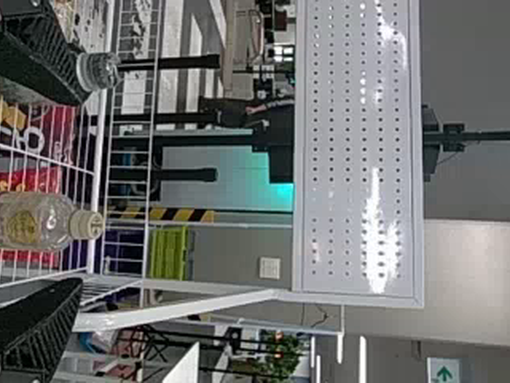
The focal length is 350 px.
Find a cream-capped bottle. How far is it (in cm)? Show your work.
Pixel: (31, 221)
Endpoints: (38, 192), (38, 251)
Span in the image = 251 - 192 = 59 px
Physical span ≈ 6.1 cm
Distance = focal length · physical span / span in the image = 350 · 6.1 / 59 = 36.2 cm
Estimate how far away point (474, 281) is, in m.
1.911
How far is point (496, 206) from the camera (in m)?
2.253
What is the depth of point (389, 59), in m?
0.565
